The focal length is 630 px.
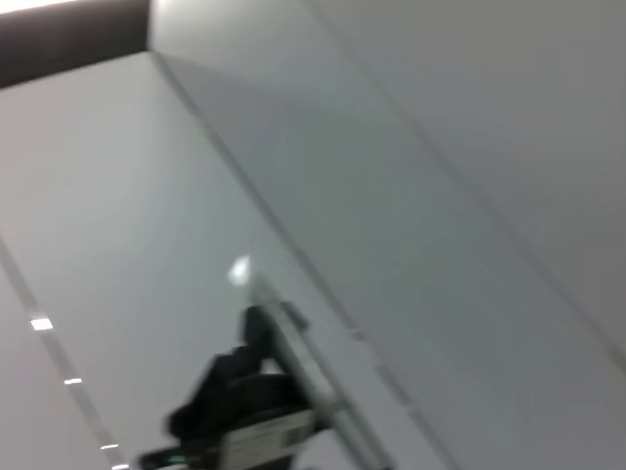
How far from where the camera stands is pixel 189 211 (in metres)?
1.09

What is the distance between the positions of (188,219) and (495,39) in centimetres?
63.3

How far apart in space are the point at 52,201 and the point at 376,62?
1.948 ft

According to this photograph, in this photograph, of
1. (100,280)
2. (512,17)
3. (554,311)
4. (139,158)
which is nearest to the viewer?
(512,17)

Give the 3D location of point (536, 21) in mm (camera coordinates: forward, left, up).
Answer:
(566, -198, 190)

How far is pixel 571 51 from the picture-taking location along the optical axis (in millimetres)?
549

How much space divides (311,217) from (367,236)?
0.13 meters

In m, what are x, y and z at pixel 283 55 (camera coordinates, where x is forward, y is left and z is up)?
(0.894, 0.041, 0.252)

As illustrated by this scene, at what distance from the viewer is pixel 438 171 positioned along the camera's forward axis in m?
0.73

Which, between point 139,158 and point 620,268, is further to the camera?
point 139,158

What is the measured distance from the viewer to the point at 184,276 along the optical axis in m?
1.02

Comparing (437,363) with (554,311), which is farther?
(437,363)

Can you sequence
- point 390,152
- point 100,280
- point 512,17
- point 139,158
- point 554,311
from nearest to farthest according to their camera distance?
point 512,17, point 554,311, point 390,152, point 100,280, point 139,158

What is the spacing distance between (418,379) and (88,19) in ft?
9.64

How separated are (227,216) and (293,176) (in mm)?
174

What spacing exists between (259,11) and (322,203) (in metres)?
0.29

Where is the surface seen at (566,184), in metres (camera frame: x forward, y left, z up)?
(0.600, -0.239, 0.048)

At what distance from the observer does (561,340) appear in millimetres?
678

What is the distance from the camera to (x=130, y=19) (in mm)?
3350

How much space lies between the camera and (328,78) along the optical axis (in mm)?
832

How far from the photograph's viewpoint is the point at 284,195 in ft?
3.38

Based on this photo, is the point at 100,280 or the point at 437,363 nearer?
the point at 437,363

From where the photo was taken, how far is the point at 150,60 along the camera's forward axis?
49.07 inches
